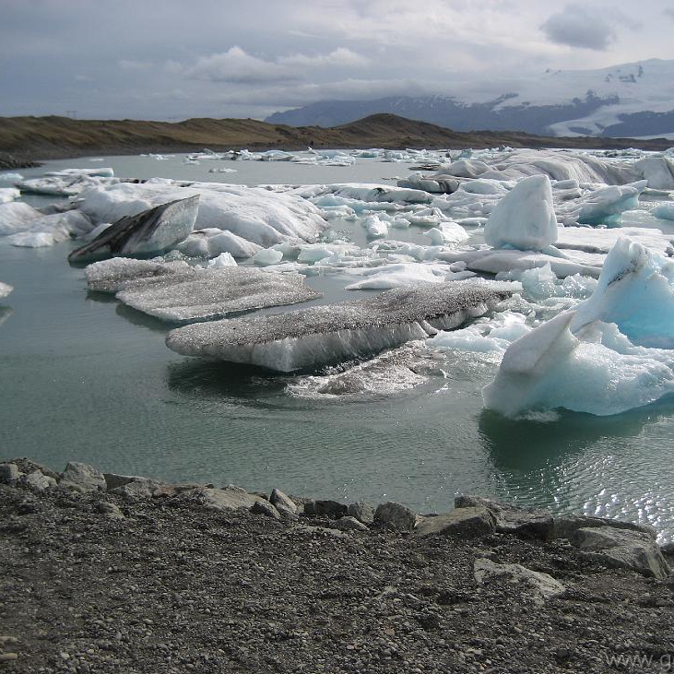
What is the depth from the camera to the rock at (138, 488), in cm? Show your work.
Edge pixels: (109, 491), (160, 483)
Real size across the line of sight ≈ 22.8 cm
Apparent size = √((160 - 109)² + (491 - 483)²) = 52 px
Focal length ≈ 750 px
Depth = focal length · real size / apparent size = 750 · 22.8 / 52 = 328.8 cm
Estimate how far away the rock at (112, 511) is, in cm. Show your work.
Edge pixels: (95, 506), (123, 514)
Real size across the line of sight ≈ 11.7 cm
Apparent size = √((123 - 95)² + (514 - 506)²) = 29 px
Depth = focal length · real size / apparent size = 750 · 11.7 / 29 = 302.6 cm
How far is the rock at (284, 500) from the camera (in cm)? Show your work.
Edge pixels: (271, 491), (298, 515)
Real size across the line of sight ≈ 16.2 cm
Apparent size = √((298 - 271)² + (515 - 491)²) = 36 px
Depth = focal length · real size / apparent size = 750 · 16.2 / 36 = 337.5 cm
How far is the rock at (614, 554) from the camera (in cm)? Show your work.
Edge pixels: (570, 537), (668, 568)
Real size across the line of sight ≈ 38.6 cm
Apparent size = √((668 - 570)² + (568 - 537)²) = 103 px
Depth = focal length · real size / apparent size = 750 · 38.6 / 103 = 281.1 cm
